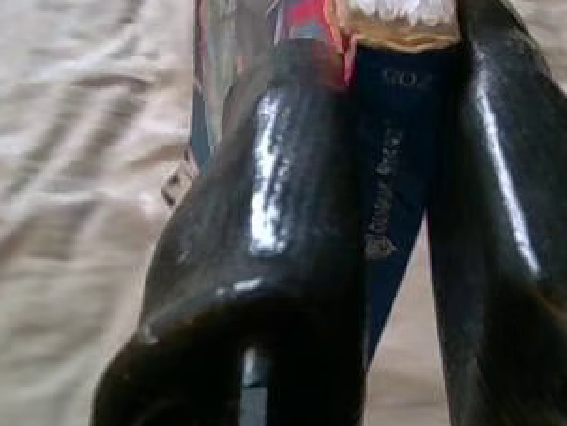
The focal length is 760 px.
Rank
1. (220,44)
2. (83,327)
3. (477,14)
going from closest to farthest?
(477,14) → (220,44) → (83,327)

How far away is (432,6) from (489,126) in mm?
16

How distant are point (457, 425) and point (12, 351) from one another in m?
0.399

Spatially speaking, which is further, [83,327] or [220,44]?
[83,327]

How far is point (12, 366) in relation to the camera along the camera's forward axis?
0.435 metres

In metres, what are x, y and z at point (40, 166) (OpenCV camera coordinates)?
(-0.158, -0.031, 0.509)

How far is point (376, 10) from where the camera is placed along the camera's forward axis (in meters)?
0.074

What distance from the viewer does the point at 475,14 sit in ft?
0.257

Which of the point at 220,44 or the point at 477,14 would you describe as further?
the point at 220,44

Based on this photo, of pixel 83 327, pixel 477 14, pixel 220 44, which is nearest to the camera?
pixel 477 14

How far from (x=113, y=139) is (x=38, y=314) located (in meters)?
0.124

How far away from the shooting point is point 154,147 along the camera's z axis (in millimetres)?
495

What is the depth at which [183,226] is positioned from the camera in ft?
0.243

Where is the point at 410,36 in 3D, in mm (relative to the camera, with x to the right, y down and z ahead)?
(12, -18, 73)

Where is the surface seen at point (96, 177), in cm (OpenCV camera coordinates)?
(-11.8, -2.3, 49.3)

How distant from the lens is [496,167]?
6.5 cm

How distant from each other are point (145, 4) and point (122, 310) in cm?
25.3

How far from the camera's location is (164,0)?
57.2cm

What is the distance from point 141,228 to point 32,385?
0.340 ft

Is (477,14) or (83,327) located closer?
(477,14)

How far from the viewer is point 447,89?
75mm

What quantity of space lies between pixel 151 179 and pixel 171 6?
0.159 m

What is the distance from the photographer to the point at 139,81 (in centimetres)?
53.2
